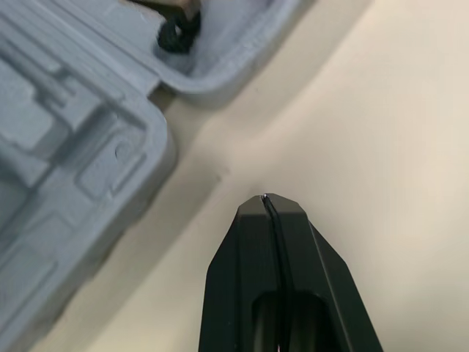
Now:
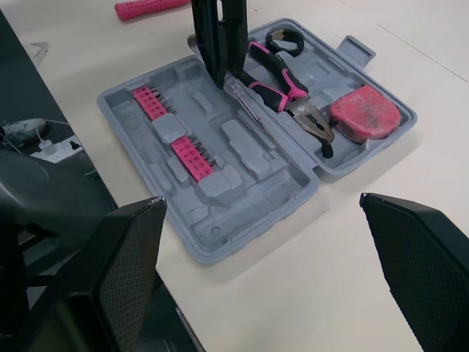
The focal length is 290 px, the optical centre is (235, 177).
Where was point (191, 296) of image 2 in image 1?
out of view
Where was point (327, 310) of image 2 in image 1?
out of view
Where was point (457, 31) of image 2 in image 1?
out of view
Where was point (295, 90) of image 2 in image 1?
out of view
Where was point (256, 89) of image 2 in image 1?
out of view
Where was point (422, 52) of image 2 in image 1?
out of view
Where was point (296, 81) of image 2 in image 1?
out of view
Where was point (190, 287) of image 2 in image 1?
out of view
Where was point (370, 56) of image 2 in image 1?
out of view
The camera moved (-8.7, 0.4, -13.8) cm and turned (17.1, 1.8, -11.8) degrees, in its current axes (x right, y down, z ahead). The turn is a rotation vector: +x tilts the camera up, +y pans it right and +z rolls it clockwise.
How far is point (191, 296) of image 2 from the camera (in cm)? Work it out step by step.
In image 1: out of view, so can't triangulate
Depth ~ 21.3 cm
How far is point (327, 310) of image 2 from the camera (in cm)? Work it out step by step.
In image 1: out of view, so can't triangulate
Depth ~ 21.1 cm
